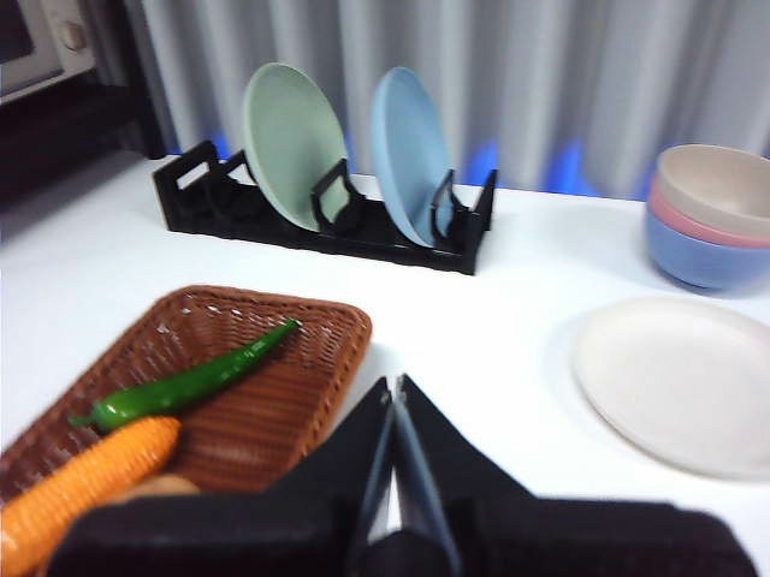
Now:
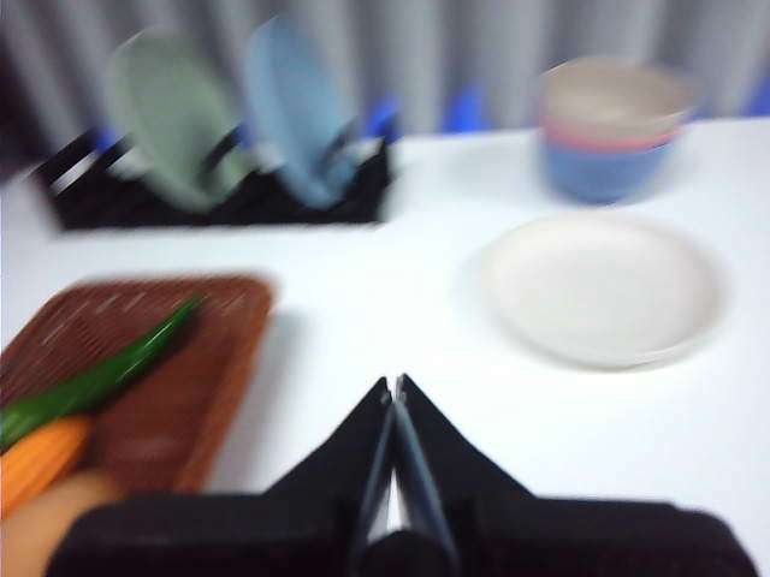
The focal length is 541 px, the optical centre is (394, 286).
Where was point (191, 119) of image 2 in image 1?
[306, 145]
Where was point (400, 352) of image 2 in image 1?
[480, 409]
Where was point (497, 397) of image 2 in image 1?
[578, 477]
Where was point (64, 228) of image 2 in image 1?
[168, 230]
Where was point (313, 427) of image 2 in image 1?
hidden
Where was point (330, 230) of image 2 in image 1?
[420, 270]
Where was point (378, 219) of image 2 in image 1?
[469, 268]
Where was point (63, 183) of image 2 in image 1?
[176, 186]
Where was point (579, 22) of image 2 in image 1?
[701, 102]
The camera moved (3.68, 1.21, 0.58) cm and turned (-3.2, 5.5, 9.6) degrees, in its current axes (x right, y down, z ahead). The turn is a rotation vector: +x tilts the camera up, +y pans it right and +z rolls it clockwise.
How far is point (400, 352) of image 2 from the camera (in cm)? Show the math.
Same point in image 1: (480, 409)
Lens distortion: small
Corrected for the turn = (480, 409) rotated by (3.2, -5.5, -9.6) degrees = (443, 365)
Disparity in x = 443 - 400 = 43 px
Pixels from centre = 443 - 394 = 49 px
Depth = (focal length × move right - pixels from centre × move ahead) / disparity = (541 × 3.68 - 49 × 0.58) / 43 = (1990.88 - 28.42) / 43 = 1962.46 / 43 = 45.6 cm
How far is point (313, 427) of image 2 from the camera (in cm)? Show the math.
Same point in image 1: hidden, so can't triangulate
Estimated depth ≈ 40.5 cm
